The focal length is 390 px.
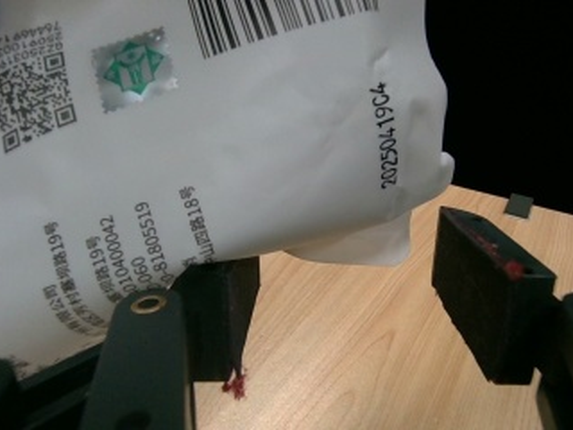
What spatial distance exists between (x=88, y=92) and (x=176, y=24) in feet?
0.088

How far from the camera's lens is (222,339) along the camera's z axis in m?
0.075

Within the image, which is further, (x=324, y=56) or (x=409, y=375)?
(x=409, y=375)

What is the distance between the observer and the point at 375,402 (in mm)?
188

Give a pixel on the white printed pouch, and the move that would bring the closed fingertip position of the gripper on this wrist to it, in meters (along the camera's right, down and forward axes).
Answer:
(199, 126), offset (-0.037, -0.028, -0.021)

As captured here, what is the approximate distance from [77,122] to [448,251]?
9.5cm

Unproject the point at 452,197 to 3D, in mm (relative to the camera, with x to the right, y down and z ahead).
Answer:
(163, -17, 372)

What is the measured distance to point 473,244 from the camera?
81 mm

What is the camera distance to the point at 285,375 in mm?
203

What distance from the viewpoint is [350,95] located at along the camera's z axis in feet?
0.282

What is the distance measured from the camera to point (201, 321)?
0.074 m

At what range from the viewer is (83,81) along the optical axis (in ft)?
0.315

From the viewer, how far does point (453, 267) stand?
90mm

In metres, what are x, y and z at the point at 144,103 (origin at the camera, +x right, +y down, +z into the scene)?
(-0.033, -0.026, 0.094)

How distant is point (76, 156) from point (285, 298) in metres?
0.181

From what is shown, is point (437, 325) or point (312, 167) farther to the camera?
point (437, 325)

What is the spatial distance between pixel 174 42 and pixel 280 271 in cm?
20.6
